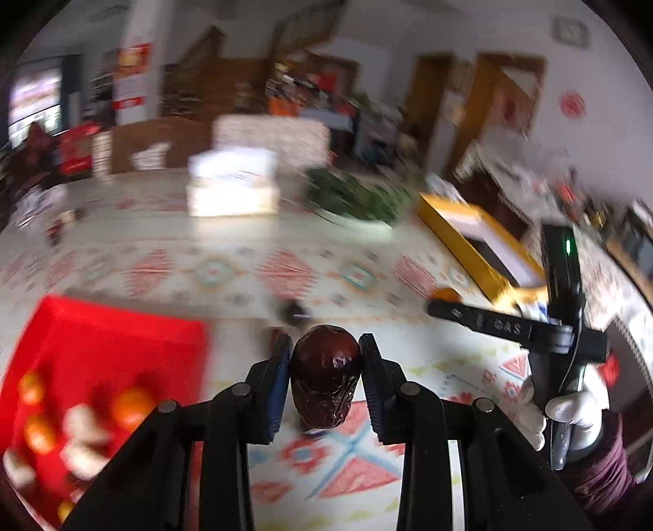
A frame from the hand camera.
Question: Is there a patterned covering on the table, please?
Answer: Yes, there is.

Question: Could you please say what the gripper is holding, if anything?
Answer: The gripper is holding a dark red, wrinkled date between its jaws.

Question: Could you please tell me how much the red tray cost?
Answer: Can't tell from the photo.

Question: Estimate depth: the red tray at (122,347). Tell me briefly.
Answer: Depth: 7.0 inches.

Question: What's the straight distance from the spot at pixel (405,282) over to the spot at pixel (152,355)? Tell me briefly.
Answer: About 12.7 inches, straight-line.

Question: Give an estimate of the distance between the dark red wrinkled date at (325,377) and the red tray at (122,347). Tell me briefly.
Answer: Straight line: 8.5 inches.

